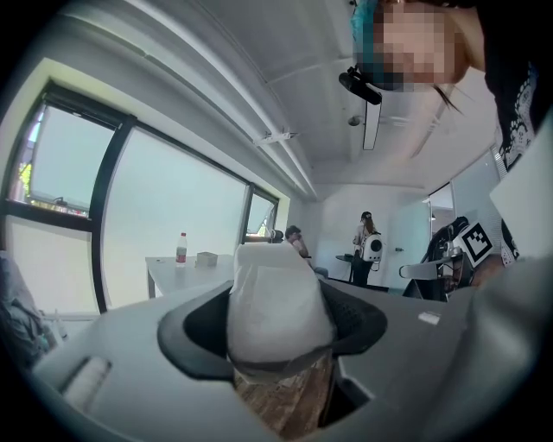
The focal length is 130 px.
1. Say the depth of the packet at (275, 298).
8.3 cm
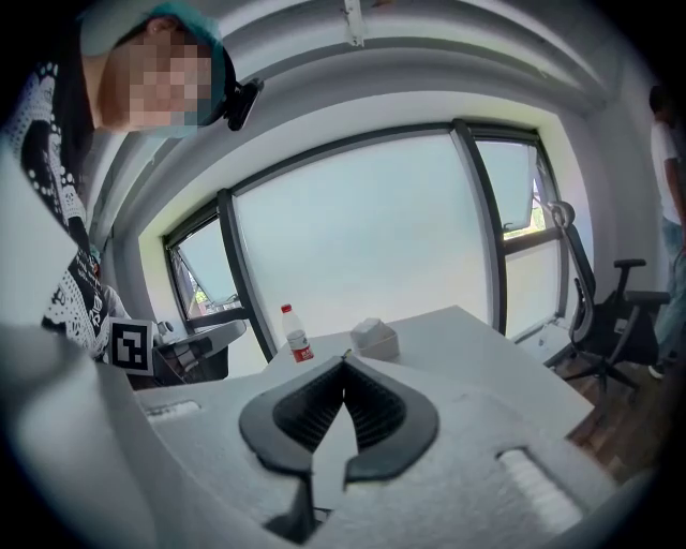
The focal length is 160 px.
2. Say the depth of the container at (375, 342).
45.6 cm
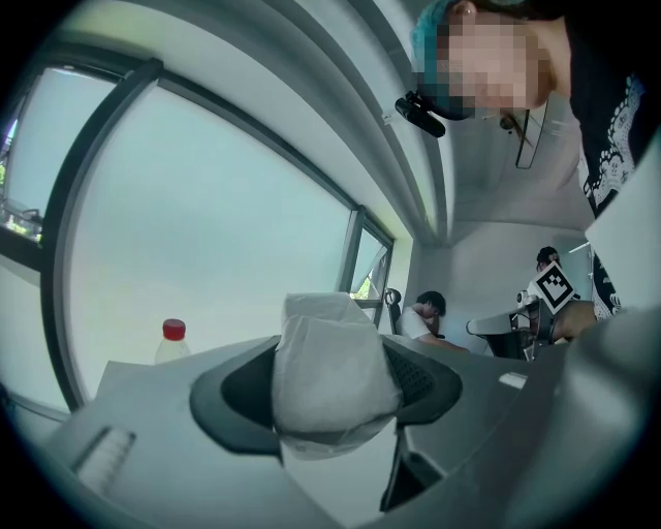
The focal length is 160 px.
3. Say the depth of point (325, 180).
100.6 cm
